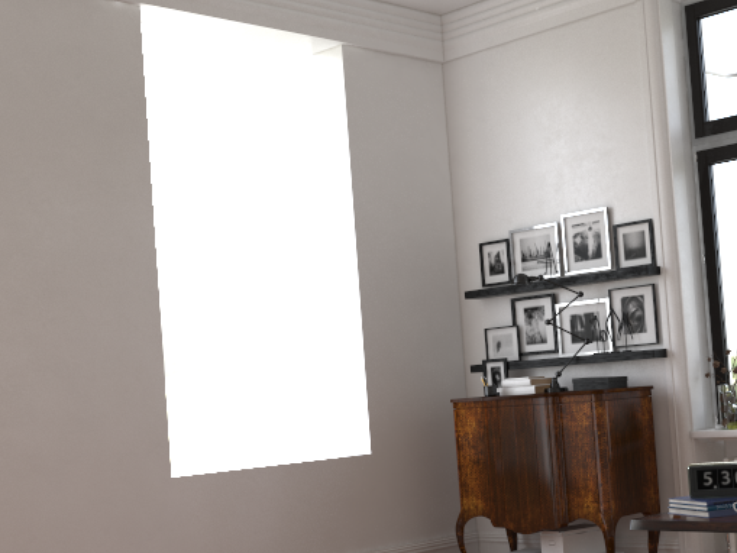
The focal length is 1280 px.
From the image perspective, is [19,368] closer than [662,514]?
No

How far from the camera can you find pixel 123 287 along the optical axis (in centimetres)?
733

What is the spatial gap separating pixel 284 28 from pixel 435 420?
9.44 ft

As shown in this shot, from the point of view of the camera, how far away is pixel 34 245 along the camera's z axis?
22.8 feet

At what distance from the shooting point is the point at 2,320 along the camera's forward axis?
22.2 feet

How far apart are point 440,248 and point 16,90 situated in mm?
3422

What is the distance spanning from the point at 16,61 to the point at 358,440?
3.34 meters

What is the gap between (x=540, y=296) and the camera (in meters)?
8.79

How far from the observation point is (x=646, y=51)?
27.0ft

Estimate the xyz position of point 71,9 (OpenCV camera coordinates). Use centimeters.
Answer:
(-167, -150, 732)

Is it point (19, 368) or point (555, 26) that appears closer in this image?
point (19, 368)

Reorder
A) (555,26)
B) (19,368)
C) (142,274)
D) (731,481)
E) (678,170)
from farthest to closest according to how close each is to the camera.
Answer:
(555,26)
(678,170)
(142,274)
(19,368)
(731,481)

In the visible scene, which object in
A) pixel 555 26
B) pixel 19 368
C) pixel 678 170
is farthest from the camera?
pixel 555 26

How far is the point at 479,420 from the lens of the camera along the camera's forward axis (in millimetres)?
8360

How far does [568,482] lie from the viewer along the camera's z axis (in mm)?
7850

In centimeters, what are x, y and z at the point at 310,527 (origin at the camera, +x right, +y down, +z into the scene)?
(-37, 160, 810)

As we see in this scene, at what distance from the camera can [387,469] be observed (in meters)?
8.64

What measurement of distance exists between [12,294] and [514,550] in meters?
3.93

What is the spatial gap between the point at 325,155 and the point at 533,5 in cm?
174

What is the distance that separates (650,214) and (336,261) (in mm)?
2119

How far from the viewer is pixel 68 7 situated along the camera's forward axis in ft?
24.0

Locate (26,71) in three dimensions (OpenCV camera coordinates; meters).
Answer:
(-1.86, -1.11, 7.06)

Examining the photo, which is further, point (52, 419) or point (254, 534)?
point (254, 534)
